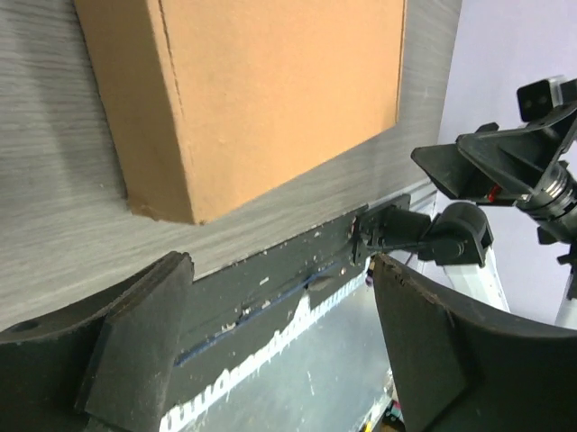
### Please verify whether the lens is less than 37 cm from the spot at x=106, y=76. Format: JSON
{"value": true}

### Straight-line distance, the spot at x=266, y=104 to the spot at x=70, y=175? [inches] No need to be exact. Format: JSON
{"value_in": 4}

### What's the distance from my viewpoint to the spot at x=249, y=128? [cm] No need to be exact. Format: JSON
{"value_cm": 19}

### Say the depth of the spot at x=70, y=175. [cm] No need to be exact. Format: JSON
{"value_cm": 18}

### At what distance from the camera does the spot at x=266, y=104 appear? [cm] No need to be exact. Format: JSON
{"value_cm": 19}

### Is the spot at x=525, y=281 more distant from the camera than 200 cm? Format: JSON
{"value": false}

